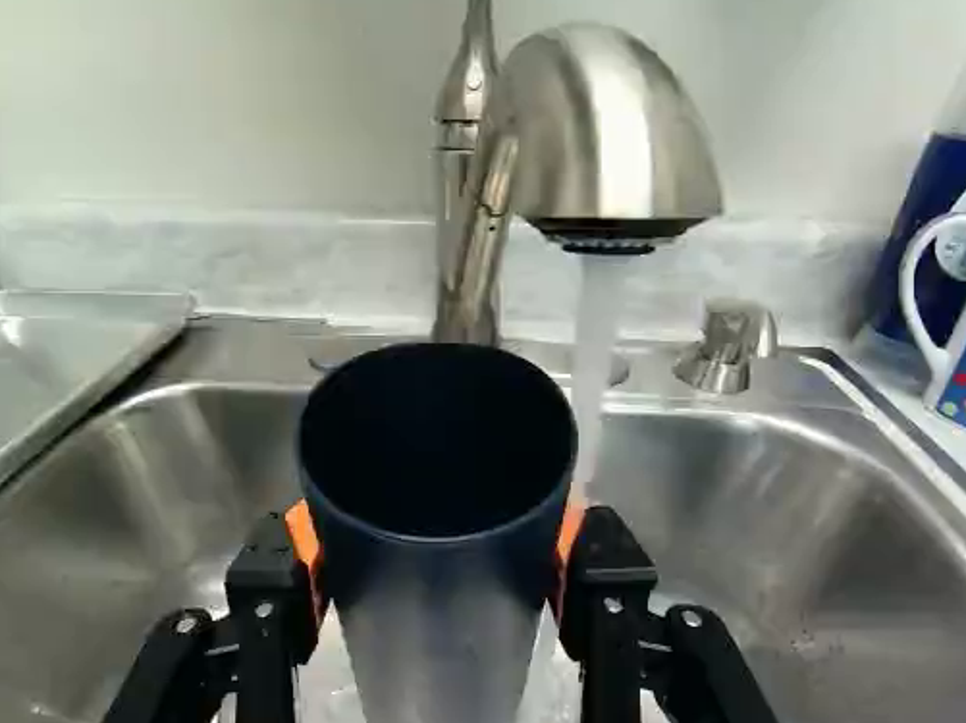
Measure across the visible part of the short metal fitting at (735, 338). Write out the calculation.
Real size ≈ 6.9 cm
Edge pixels: (709, 392), (753, 304)
Apparent size = √((753 - 709)² + (392 - 304)²) = 98 px
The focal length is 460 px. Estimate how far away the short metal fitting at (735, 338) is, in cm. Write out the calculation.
Distance = focal length · real size / apparent size = 460 · 6.9 / 98 = 32.4 cm
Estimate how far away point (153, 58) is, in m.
0.37
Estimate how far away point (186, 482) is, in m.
0.38
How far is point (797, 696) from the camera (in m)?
0.33
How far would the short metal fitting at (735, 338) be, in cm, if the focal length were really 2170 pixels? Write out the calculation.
Distance = focal length · real size / apparent size = 2170 · 6.9 / 98 = 152.8 cm
